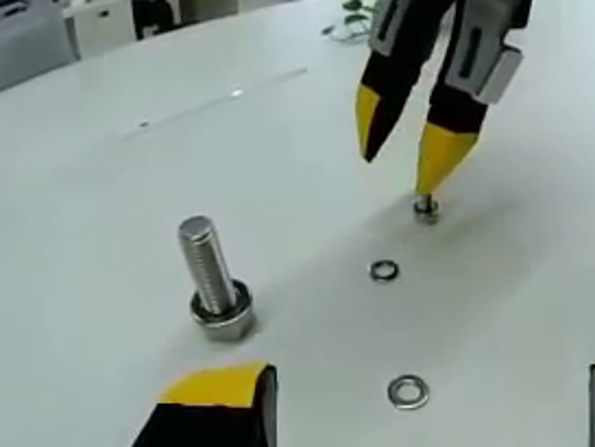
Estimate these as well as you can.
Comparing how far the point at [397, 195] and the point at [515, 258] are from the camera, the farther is the point at [397, 195].
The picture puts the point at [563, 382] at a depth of 18cm.
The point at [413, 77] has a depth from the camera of 25cm.
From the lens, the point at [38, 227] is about 37cm away.
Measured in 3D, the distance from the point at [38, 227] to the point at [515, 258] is 38cm.
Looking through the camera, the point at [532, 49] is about 67cm away.
